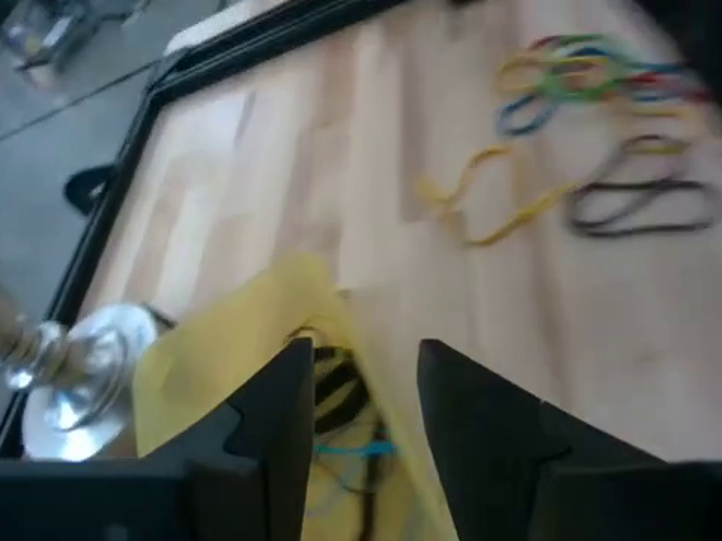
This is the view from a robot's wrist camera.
Is pixel (248,215) nearer to the camera than pixel (220,42), or the other way round?
A: pixel (220,42)
B: pixel (248,215)
-> B
Estimate the depth separation of pixel (87,33) relative to pixel (110,317).
A: 3403 millimeters
B: 4997 millimeters
-> A
Would pixel (20,269) be more than 5000 millimeters from the camera in this shot?
A: Yes
B: No
-> B
Say which is nearer to the lens: pixel (689,205) or pixel (59,77).
A: pixel (689,205)
B: pixel (59,77)
-> A
Please estimate how far pixel (20,269) lies from pixel (87,33).
A: 5227 millimeters
B: 2482 millimeters
-> B
Give an estimate of the distance between pixel (220,42) and pixel (248,215).
A: 494 millimeters
B: 187 millimeters
C: 304 millimeters
D: 115 millimeters
-> C
